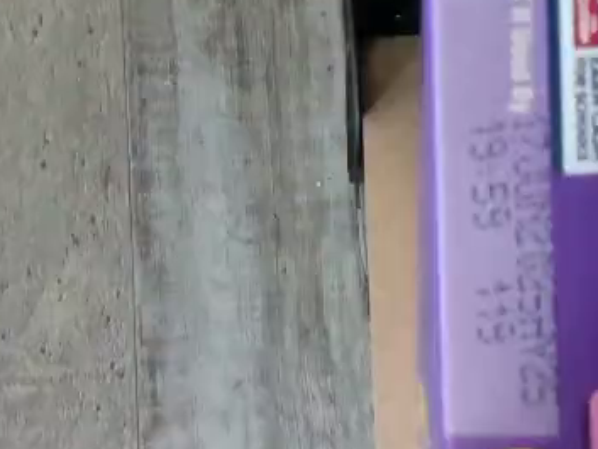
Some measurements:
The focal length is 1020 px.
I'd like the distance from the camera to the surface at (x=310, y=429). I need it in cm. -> 37.8 cm
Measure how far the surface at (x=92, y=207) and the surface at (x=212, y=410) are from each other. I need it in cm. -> 9.0 cm
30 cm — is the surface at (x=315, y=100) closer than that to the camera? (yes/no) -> no
